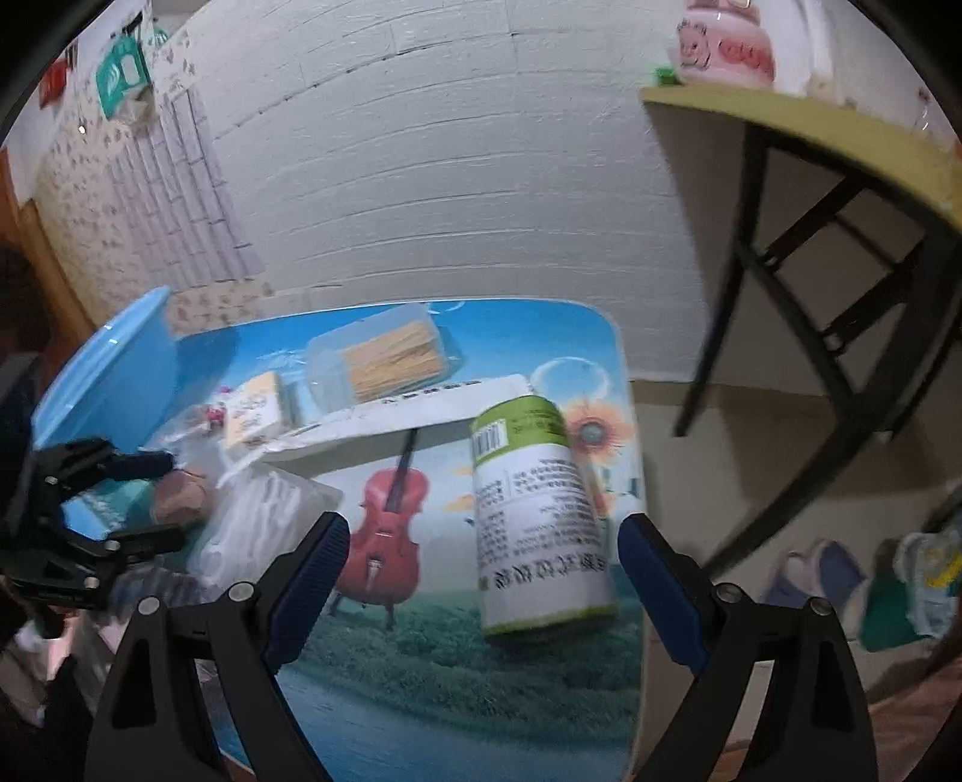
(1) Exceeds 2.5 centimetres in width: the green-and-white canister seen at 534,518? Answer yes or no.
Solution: yes
